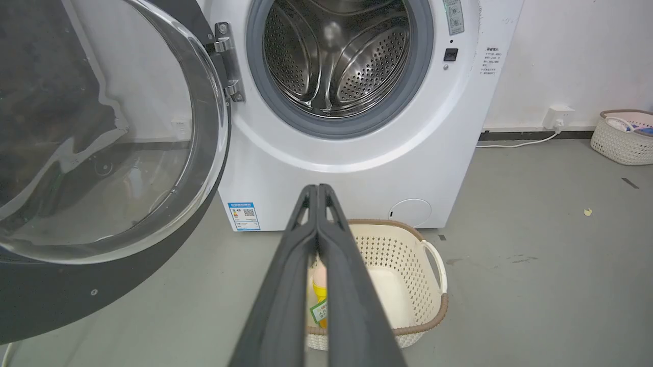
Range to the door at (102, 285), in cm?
31.0 cm

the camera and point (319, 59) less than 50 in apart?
yes

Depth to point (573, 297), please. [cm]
54.6 cm

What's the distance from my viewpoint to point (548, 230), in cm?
70.9 cm

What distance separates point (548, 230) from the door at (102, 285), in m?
1.035 m

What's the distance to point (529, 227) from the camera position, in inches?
28.5 in

